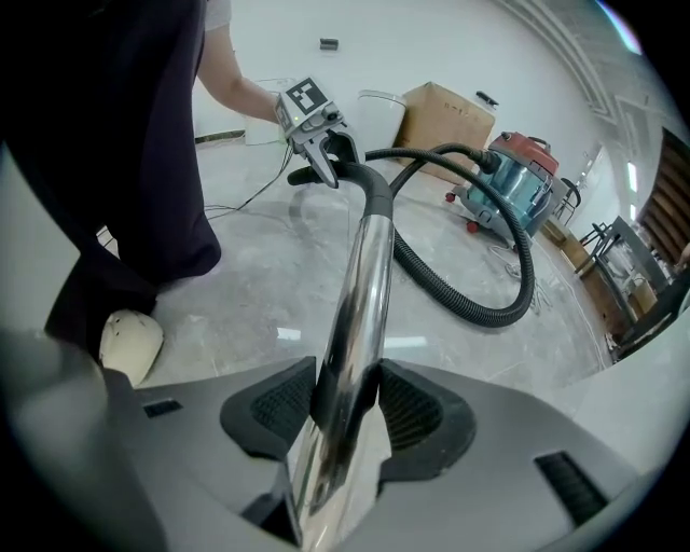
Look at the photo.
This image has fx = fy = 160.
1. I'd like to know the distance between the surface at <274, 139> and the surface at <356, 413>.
approx. 175.0 centimetres
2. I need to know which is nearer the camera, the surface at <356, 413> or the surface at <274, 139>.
the surface at <356, 413>
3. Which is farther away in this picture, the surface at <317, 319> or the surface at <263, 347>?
the surface at <317, 319>
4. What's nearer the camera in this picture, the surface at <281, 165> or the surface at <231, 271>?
the surface at <231, 271>
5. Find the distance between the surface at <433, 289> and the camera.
approx. 28.2 centimetres
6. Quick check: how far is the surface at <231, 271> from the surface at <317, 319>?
approx. 18.3 centimetres
